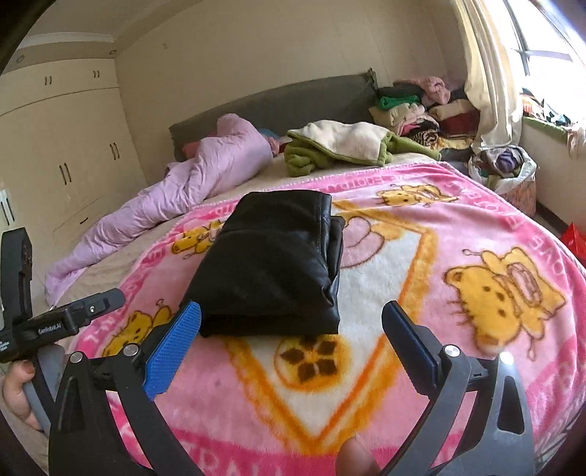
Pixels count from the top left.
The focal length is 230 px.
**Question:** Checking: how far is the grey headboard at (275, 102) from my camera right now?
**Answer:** 182 centimeters.

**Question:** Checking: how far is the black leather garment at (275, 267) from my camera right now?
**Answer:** 26 centimeters.

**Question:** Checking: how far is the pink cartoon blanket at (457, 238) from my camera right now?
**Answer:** 33 centimeters.

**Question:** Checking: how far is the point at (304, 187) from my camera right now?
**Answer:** 76 centimeters.

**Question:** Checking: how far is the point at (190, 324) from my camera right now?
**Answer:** 10 centimeters.

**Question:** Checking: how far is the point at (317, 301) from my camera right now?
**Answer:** 22 centimeters.

